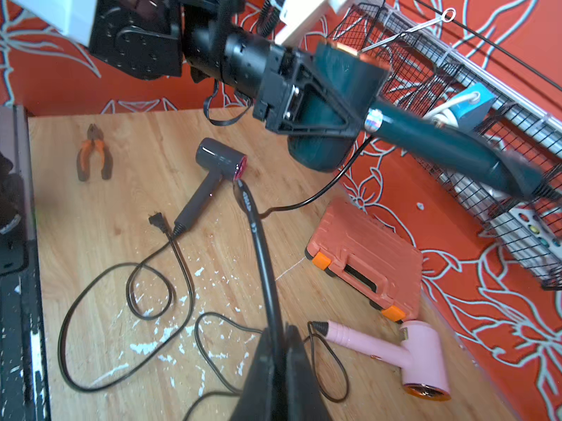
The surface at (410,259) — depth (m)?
Around 0.547 meters
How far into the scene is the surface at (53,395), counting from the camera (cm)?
Around 31.5 centimeters
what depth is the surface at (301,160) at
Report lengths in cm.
Around 24.6 centimeters
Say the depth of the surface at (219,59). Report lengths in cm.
Around 22.3 centimeters
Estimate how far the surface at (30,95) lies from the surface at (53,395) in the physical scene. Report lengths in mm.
Around 601 millimeters
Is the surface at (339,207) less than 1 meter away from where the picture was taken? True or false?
True
